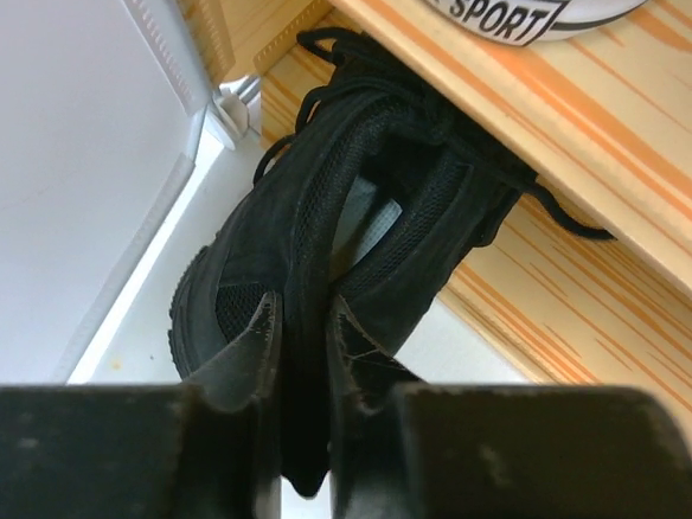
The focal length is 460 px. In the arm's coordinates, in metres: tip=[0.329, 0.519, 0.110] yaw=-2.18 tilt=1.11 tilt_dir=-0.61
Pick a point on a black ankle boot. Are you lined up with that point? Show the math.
Black ankle boot: pixel (326, 222)
Spot straight below the gripper: (307, 299)
Offset right in the image ≈ 0.005 m
Offset up in the image ≈ 0.019 m
Image right, in the arm's axes = (cos(yaw), sin(yaw)) = (cos(-2.18), sin(-2.18)) = (-0.572, -0.820)
Image up, in the arm's axes = (-sin(yaw), cos(yaw)) = (0.820, -0.572)
Move = offset right × image right + offset up × image up = 0.005 × (-0.572, -0.820) + 0.019 × (0.820, -0.572) = (0.013, -0.015) m
Target = tip + move = (0.329, 0.519) + (0.013, -0.015) = (0.342, 0.504) m
Length of the move = √(0.013² + (-0.015)²) = 0.01985 m
Lined up (within 0.02 m)? 0.01985 < 0.02, so yes
